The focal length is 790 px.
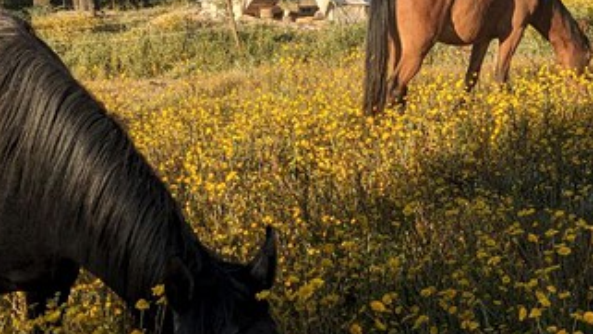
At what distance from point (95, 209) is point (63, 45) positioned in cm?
1646

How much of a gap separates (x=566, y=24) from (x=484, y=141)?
154 inches

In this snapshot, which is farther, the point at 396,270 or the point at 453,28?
the point at 453,28

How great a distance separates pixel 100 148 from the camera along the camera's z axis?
3.14m

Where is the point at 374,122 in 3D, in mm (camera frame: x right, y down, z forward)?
(777, -444, 7752)

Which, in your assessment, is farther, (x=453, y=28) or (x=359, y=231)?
(x=453, y=28)

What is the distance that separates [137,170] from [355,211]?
7.86 feet

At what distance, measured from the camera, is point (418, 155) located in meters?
6.48

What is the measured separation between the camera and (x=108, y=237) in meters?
3.06

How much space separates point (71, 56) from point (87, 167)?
1477 cm

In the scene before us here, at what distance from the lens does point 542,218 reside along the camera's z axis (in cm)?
474

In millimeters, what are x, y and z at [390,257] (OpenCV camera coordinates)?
(469, 441, 3898)

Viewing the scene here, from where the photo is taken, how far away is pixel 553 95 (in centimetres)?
796

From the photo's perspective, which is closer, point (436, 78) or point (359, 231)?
point (359, 231)

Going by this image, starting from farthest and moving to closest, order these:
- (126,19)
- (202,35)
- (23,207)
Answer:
(126,19)
(202,35)
(23,207)

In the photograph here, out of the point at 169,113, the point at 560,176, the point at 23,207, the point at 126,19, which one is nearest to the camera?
the point at 23,207

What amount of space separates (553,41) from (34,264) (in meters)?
8.20

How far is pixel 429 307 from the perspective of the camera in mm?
3663

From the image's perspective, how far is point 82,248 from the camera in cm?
313

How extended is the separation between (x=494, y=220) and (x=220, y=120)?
187 inches

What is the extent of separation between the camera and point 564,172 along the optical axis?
19.4 feet

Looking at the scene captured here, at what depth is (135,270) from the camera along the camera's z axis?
2.98 meters

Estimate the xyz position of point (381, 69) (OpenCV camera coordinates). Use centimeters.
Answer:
(98, -113, 891)
